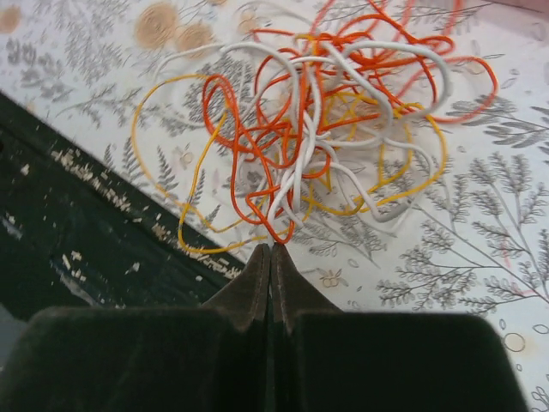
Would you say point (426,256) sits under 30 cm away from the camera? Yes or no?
Yes.

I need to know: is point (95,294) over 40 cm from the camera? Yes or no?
No.

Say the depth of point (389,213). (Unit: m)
0.191 m.

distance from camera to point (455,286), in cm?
17.7 cm.

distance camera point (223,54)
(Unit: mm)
239 mm.

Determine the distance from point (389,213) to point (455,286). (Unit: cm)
5.1 cm.

